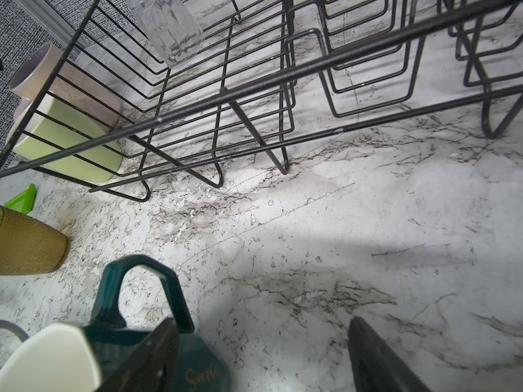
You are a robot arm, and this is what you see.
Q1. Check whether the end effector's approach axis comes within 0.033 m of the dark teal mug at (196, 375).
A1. no

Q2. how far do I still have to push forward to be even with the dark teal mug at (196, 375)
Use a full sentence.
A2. Counting only the direction the gripper points, the dark teal mug at (196, 375) is ahead of the jaw tips by 0.6 in.

